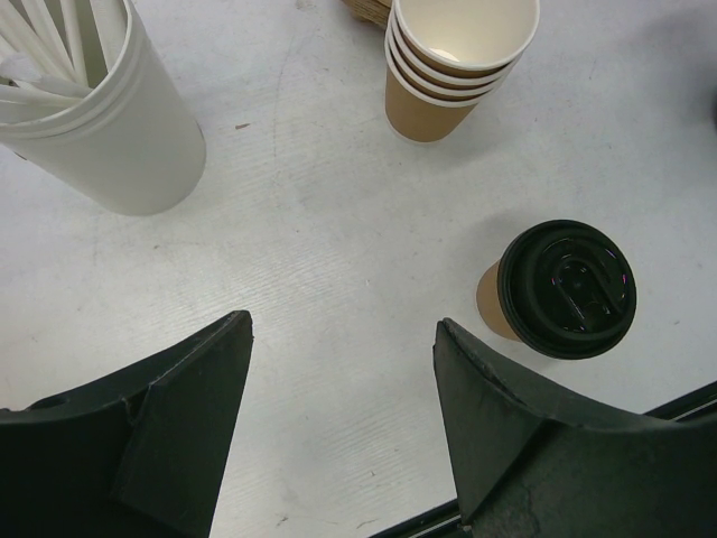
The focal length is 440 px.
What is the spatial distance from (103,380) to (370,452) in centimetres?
28.5

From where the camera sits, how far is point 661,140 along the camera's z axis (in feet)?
1.32

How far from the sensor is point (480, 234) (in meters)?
0.38

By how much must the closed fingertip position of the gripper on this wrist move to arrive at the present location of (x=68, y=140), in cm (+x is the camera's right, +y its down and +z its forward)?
(-14.6, -8.7, 7.9)

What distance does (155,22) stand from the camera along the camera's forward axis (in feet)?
1.26

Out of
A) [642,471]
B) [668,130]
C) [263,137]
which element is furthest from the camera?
[668,130]

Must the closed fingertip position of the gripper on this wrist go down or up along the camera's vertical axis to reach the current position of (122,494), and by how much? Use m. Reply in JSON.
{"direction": "down", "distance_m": 0.018}

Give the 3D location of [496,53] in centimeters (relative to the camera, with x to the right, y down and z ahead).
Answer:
(8.5, -13.3, 26.3)

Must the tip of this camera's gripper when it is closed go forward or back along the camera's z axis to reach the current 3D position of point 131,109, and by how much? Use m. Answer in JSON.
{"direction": "forward", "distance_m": 0.092}

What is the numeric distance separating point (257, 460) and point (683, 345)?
36.7cm

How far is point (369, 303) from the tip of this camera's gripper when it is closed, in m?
0.21

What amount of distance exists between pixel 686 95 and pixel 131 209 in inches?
19.88

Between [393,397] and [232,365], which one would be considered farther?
[393,397]

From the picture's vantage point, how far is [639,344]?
370 mm

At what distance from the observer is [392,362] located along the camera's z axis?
35.3 centimetres

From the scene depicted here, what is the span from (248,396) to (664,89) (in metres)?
0.47

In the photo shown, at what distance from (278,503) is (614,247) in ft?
0.97

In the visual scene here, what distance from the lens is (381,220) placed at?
371 millimetres

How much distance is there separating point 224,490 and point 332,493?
81 mm

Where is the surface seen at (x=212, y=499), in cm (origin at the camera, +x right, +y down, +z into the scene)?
(-3.7, 5.8, 11.3)

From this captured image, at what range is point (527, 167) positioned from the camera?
15.28 inches

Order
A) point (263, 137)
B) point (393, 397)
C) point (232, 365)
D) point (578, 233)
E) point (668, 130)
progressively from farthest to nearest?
1. point (668, 130)
2. point (263, 137)
3. point (393, 397)
4. point (578, 233)
5. point (232, 365)

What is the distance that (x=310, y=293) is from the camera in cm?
35.7

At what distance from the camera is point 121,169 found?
0.28 m

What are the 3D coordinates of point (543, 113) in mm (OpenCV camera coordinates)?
(171, -146, 398)

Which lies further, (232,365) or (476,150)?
(476,150)

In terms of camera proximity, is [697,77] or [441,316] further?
[697,77]
